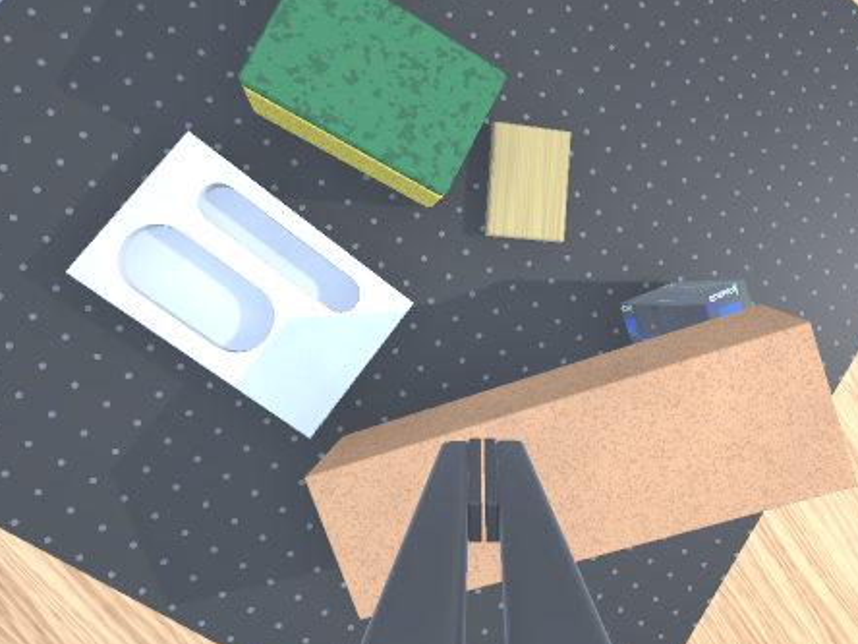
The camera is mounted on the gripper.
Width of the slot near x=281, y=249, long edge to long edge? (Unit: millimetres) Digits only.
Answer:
16
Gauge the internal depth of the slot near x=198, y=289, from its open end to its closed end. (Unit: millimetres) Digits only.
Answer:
8
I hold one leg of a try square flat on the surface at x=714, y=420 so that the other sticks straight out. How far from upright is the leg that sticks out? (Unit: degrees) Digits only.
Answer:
20
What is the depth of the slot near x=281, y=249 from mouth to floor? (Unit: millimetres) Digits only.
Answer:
10
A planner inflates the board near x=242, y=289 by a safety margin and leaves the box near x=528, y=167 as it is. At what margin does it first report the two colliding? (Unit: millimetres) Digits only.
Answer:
47
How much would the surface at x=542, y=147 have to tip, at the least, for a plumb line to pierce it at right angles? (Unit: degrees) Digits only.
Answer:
0
